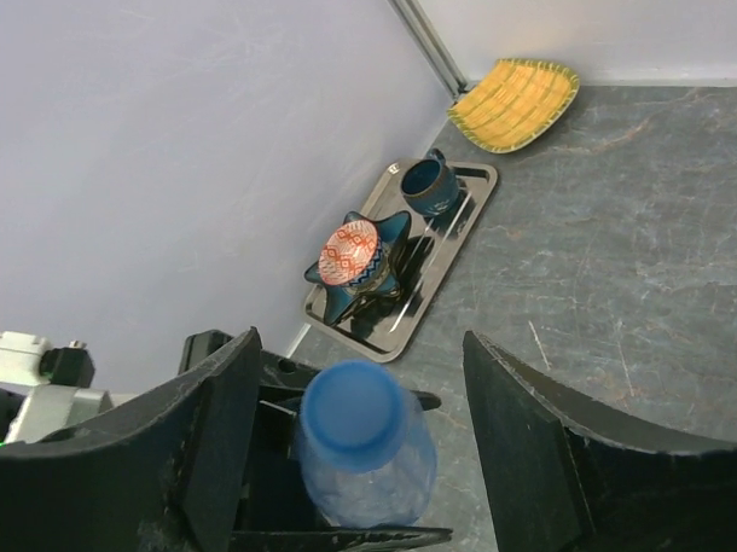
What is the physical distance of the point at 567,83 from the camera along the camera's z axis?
0.689 meters

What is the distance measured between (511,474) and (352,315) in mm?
665

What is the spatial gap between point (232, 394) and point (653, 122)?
0.673 metres

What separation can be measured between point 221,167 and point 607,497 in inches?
28.64

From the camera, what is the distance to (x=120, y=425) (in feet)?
0.257

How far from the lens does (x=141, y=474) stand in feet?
0.227

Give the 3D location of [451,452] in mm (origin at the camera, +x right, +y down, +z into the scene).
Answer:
(97, 207, 552)

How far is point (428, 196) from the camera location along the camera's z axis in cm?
71.8

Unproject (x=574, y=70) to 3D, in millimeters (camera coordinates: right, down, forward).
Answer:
(320, -319, 726)

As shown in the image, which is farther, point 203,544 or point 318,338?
point 318,338

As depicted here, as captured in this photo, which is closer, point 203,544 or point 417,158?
point 203,544

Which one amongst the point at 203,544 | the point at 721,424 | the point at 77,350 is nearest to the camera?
the point at 203,544

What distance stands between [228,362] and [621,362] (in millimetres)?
483

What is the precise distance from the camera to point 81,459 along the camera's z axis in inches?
2.18

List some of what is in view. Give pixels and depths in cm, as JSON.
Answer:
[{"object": "blue cap", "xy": [352, 413], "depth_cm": 15.3}]

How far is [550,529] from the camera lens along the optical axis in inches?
3.13

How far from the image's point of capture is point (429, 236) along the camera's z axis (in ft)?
2.451

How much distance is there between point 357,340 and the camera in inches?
28.79
